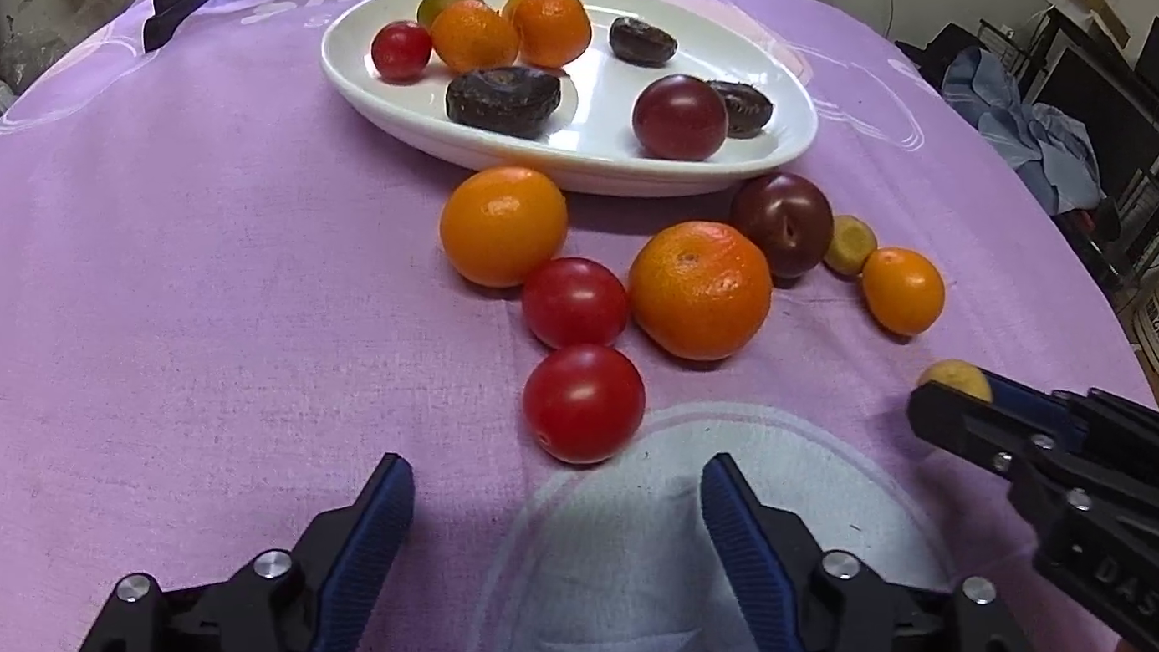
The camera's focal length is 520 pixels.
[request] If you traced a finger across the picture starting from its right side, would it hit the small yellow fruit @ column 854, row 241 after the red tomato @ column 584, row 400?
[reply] no
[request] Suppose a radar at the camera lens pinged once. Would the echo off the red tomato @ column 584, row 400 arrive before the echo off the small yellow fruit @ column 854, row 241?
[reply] yes
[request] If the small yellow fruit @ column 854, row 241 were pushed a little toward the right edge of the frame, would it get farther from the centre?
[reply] yes
